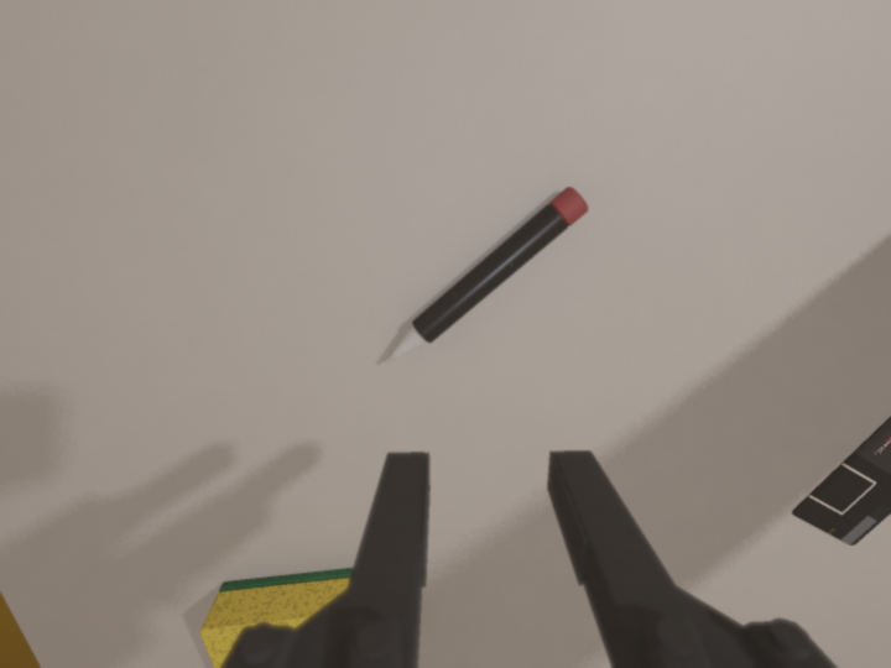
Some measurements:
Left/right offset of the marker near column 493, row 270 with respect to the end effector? right: 1.0 cm
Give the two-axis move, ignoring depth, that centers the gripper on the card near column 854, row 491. right: 22.4 cm, then down: 10.6 cm
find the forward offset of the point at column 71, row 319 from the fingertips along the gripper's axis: 10.9 cm
